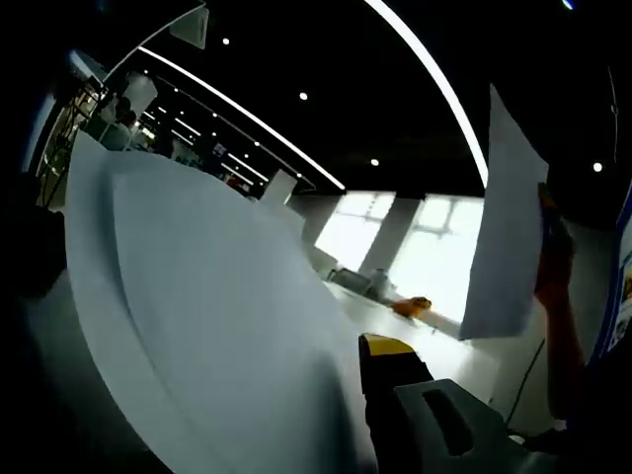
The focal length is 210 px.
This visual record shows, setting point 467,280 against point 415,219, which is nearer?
point 467,280

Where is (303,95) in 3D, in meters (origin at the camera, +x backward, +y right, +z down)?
(-2.301, -0.408, -1.913)

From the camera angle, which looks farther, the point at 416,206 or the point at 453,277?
the point at 416,206

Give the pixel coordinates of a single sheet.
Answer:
[506,227]

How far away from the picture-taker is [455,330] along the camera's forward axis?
192.7 centimetres

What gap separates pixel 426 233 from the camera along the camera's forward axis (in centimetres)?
297.6

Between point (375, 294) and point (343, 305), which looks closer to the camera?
point (343, 305)

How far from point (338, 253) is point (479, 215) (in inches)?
109.24

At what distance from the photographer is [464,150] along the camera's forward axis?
2113mm

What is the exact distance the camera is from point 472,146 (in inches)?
63.16

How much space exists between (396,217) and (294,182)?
12.175 ft

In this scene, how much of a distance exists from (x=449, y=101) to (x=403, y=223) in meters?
2.28

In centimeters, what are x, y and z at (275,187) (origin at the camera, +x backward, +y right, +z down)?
(-577.9, -171.8, -147.9)

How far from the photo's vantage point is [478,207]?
245.4cm

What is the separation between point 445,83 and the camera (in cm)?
116.9

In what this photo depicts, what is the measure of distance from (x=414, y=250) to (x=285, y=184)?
436.7 cm

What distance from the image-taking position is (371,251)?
141.70 inches

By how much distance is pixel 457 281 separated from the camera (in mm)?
2235
